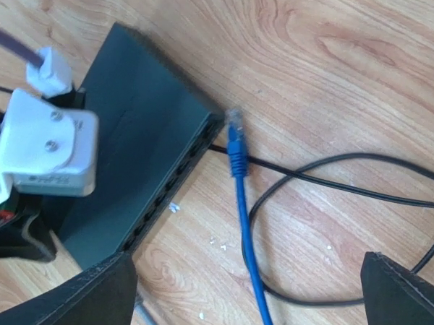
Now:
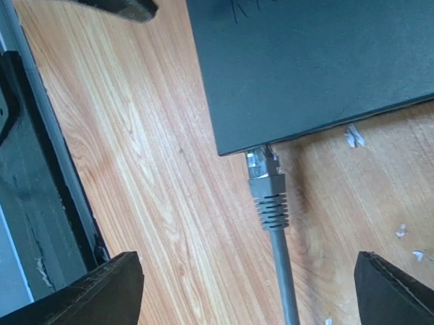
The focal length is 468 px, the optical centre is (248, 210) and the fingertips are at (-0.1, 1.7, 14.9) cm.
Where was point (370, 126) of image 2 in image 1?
[179, 198]
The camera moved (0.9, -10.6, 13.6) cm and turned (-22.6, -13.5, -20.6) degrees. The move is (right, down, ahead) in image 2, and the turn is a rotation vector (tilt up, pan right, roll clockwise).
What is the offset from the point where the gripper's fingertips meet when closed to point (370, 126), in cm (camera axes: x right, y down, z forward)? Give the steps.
In image 1: (179, 198)
Lens distortion: small
Corrected for the turn = (179, 198) rotated by (22.6, 13.5, 20.6) degrees = (333, -1)
Parallax in y = -1 − 126 = -127 px
Pixels from centre = -1 − 210 = -211 px
Depth = (focal length × move down − pixels from centre × move ahead) / parallax = (468 × (-10.6) − (-211) × 13.6) / (-127) = (-4960.8 − (-2869.6)) / (-127) = -2091.2 / (-127) = 16.5 cm
Right of the camera = (x − centre x) × depth / focal length = (370 − 248) × 16.5 / 468 = 4.3 cm
Down from the camera = (y − centre y) × depth / focal length = (126 − 210) × 16.5 / 468 = -3.0 cm
From the fingertips = (right, down, depth) − fingertips = (4.3, -3.0, 16.5) − (-0.1, 1.7, 14.9) = (4.4, -4.7, 1.6) cm
Between the fingers? no
